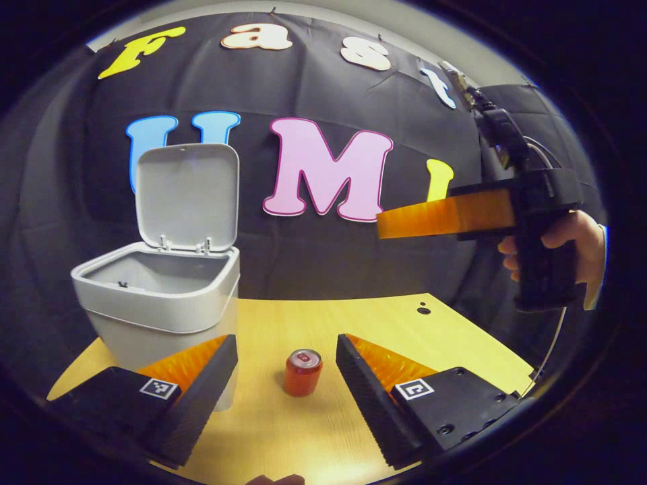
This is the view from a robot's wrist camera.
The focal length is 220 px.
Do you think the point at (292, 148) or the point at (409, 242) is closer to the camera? The point at (292, 148)
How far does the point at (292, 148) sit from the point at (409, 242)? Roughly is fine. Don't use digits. Five hundred twenty millimetres
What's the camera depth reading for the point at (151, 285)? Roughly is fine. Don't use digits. Three hundred eighteen millimetres
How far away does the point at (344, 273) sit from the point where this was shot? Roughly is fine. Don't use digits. Seven hundred sixteen millimetres
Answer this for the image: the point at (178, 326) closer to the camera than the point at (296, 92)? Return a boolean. True
